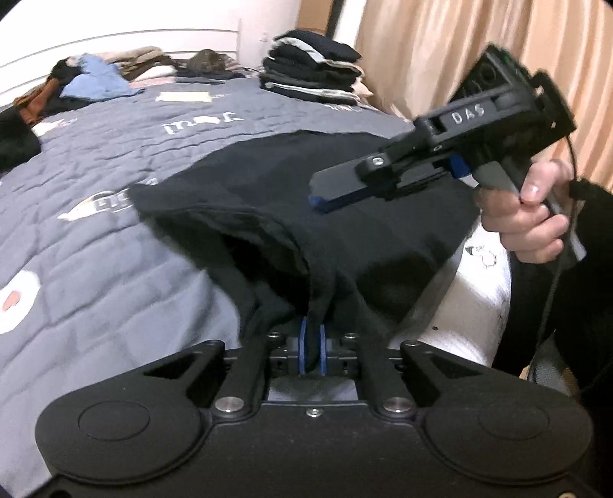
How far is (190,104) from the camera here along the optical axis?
71.3cm

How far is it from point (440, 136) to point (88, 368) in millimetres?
249

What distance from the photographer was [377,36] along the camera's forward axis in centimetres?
149.1

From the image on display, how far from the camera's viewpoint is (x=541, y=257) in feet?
0.531

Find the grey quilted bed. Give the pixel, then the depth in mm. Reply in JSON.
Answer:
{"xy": [115, 268], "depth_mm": 203}

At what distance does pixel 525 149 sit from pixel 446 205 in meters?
0.254

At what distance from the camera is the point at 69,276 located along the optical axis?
0.591 ft

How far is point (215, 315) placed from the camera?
199mm

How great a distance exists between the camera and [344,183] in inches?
5.97

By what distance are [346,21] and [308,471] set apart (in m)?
2.351

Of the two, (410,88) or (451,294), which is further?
(410,88)

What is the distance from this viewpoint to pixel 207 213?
19.5cm

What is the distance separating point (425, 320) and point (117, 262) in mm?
304

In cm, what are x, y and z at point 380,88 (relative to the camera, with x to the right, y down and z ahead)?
(44.2, -111.0, 167.1)

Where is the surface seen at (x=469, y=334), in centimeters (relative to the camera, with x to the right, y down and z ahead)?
(17.1, 9.0, 27.7)

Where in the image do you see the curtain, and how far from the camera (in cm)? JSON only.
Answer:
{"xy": [422, 58], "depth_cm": 136.2}

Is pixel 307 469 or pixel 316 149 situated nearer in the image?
pixel 307 469

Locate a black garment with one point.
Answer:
(356, 239)

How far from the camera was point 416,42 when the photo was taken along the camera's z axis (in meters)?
1.332

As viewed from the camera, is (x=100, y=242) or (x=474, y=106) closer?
(x=474, y=106)
